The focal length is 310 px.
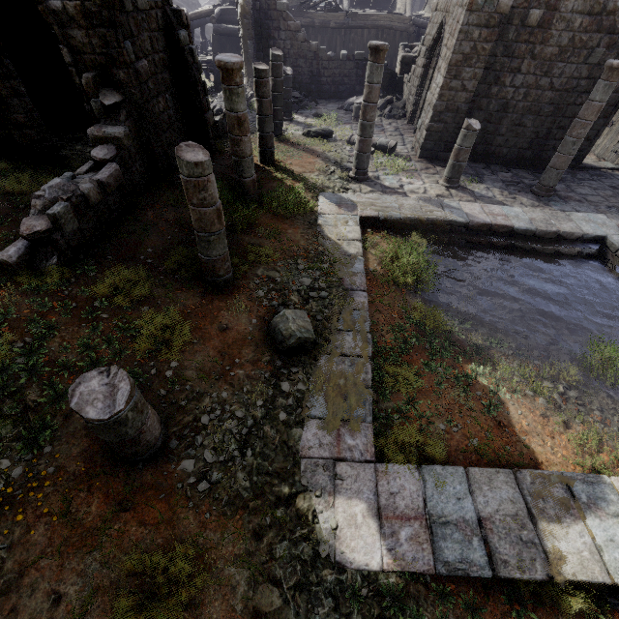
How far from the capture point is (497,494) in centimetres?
432

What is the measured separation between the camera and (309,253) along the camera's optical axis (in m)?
8.02

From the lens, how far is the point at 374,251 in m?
8.48

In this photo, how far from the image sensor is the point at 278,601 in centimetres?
351

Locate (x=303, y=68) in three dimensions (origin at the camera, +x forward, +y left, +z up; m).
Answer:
(19.39, 0.39, 15.12)

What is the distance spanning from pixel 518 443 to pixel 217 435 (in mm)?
4930

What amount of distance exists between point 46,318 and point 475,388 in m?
7.56

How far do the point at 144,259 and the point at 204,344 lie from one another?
2482mm

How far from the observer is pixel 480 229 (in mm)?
9578

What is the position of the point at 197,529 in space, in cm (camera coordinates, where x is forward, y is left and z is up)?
(379, 137, -269)

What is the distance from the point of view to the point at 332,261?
7816 mm

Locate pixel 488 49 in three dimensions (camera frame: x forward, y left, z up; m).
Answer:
(10.71, -6.21, 8.99)

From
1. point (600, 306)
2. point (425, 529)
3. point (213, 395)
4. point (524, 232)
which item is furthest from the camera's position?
point (524, 232)

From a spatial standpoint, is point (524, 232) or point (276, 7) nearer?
point (524, 232)

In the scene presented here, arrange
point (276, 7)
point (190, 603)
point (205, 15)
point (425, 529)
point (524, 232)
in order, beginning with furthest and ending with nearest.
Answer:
point (205, 15), point (276, 7), point (524, 232), point (425, 529), point (190, 603)

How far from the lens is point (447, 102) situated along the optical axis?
1194 cm

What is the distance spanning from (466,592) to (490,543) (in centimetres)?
64

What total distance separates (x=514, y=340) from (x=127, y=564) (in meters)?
7.80

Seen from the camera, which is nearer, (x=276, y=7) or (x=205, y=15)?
(x=276, y=7)

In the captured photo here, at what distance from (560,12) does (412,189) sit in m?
7.08

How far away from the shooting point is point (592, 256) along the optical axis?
9.47m

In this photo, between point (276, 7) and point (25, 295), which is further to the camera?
point (276, 7)

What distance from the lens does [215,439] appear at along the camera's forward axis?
4508 mm
